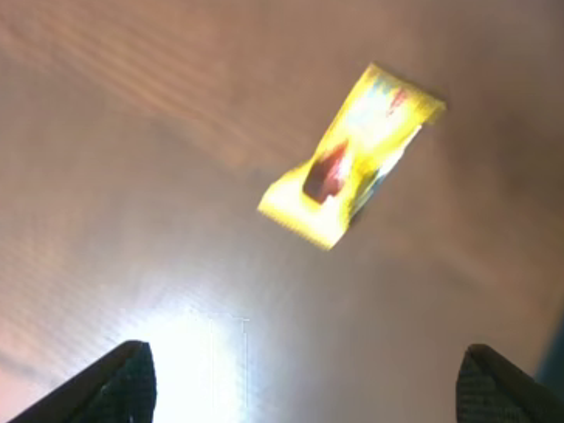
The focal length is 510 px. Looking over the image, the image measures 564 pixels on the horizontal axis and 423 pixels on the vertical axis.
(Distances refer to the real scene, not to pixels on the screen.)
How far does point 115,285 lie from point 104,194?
0.205ft

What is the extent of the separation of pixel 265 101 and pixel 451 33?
135 mm

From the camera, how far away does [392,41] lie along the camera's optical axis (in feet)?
1.101

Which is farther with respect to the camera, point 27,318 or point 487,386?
point 27,318

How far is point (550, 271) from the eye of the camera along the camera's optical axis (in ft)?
1.032

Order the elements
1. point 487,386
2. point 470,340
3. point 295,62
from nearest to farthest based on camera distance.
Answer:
1. point 487,386
2. point 470,340
3. point 295,62

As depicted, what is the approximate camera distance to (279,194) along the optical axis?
0.317 m

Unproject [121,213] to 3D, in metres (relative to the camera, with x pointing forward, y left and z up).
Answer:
(0.347, 0.109, -0.001)

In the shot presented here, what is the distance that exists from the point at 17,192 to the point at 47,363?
118mm

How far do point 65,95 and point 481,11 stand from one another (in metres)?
0.294

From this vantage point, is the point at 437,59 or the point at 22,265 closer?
the point at 437,59

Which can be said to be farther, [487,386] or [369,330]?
[369,330]

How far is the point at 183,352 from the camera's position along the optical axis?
0.337 metres

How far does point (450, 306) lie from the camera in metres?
0.320

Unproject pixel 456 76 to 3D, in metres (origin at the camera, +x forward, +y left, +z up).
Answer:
(0.329, -0.117, 0.091)

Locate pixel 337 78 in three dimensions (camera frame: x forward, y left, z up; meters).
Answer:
(0.338, -0.038, 0.091)

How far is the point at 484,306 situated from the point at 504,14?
0.195 metres

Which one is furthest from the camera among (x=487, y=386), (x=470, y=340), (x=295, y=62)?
(x=295, y=62)

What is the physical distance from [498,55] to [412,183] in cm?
10.5

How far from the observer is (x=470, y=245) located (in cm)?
32.1

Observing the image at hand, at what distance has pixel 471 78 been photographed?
328 millimetres

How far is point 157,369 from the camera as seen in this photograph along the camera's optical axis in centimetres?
33.8

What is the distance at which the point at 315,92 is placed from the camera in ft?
1.112
